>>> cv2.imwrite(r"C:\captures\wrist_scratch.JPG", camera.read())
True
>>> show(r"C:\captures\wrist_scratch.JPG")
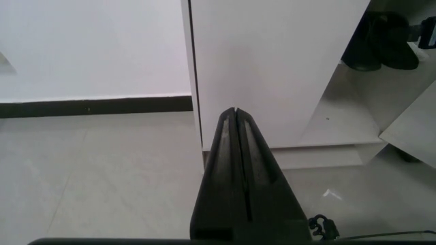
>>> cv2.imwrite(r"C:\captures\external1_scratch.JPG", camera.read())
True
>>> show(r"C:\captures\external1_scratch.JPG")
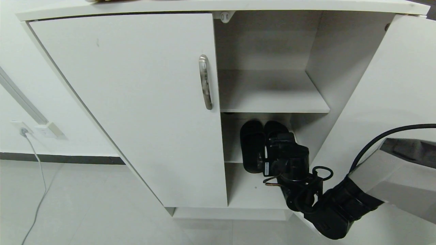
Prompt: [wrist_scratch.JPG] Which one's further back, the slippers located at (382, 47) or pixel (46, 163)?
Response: pixel (46, 163)

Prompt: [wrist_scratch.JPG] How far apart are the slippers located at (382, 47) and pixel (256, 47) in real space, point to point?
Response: approximately 26.9 cm

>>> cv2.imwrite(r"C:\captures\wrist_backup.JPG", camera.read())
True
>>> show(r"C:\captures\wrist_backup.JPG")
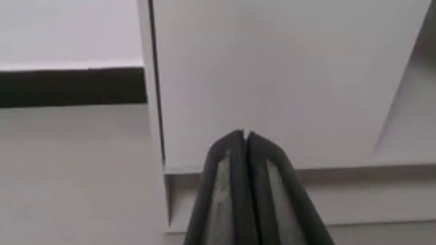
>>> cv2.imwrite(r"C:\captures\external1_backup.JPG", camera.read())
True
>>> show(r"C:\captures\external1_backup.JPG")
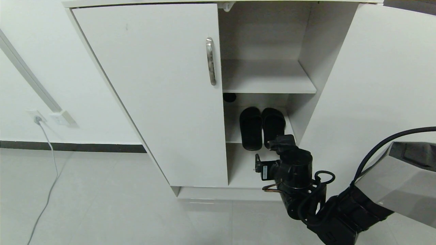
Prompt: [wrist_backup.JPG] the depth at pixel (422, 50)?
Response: approximately 71.5 cm

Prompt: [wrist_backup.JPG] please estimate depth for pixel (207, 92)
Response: approximately 49.3 cm

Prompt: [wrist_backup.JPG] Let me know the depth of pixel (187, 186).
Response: approximately 68.6 cm

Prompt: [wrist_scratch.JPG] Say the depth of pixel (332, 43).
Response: approximately 32.5 cm

